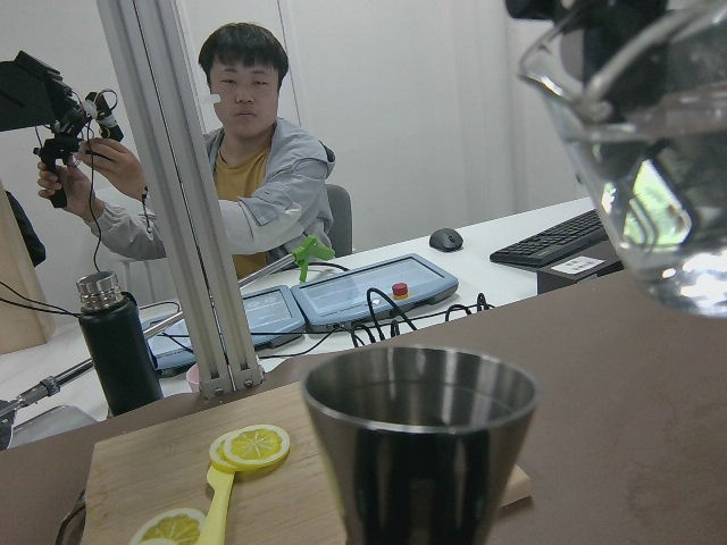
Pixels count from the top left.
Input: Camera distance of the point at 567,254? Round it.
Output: About 43 inches.
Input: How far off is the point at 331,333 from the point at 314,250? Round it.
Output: About 12 inches.
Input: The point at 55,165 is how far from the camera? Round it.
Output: About 41 inches.
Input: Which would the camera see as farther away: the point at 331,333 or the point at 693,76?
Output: The point at 331,333.
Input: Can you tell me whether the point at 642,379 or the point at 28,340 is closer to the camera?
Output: The point at 642,379.
